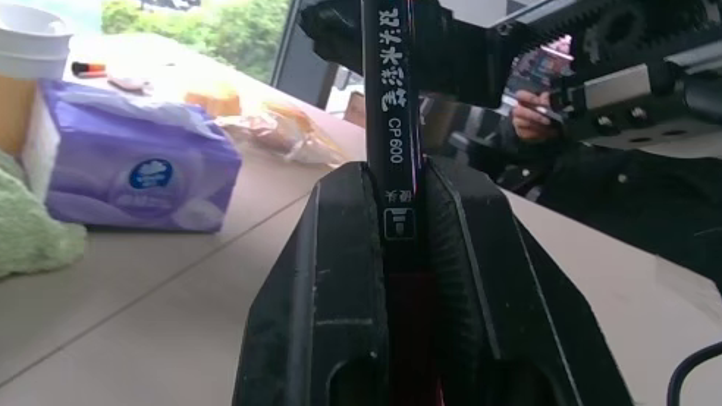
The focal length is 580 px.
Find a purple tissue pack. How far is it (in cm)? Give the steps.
Location: (112, 159)
Endpoints: (25, 144), (233, 183)
Size in the image = √((233 - 25)² + (183 - 144)²) = 212 px
Actual size ≈ 13.0 cm
Distance from the camera = focal length × actual size / size in the image = 580 × 13.0 / 212 = 35.6 cm
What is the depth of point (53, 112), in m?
0.333
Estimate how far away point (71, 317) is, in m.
0.291
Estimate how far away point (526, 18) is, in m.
0.172
